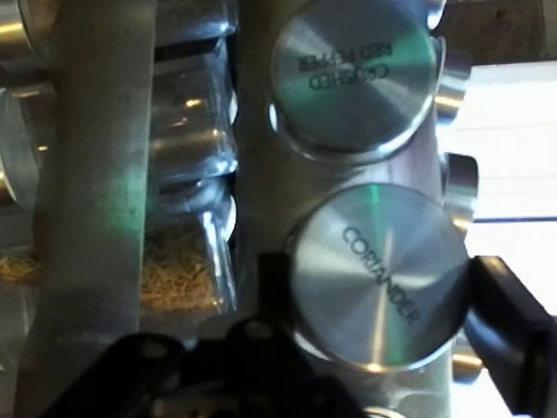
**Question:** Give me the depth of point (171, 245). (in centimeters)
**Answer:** Approximately 18.9 cm.

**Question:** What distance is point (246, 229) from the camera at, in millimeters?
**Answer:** The depth is 187 mm.

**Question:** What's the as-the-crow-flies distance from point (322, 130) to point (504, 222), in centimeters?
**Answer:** About 34.5 cm, straight-line.

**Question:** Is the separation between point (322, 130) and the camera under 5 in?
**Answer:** no

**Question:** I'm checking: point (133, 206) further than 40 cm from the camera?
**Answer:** no

